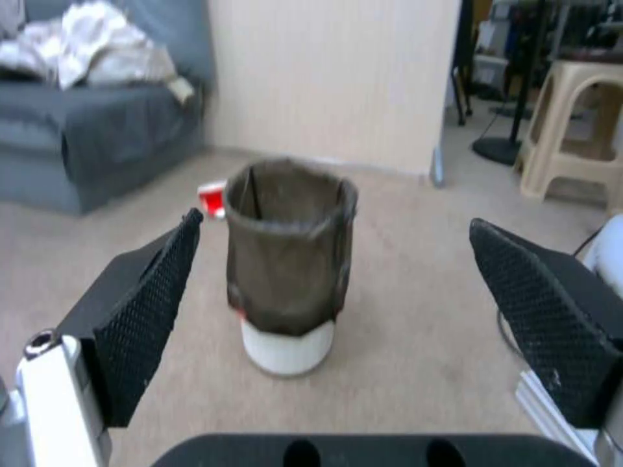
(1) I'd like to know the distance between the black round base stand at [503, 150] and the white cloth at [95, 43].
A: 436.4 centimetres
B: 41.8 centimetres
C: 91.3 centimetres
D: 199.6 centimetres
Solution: D
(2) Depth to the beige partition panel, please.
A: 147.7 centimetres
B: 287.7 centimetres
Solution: A
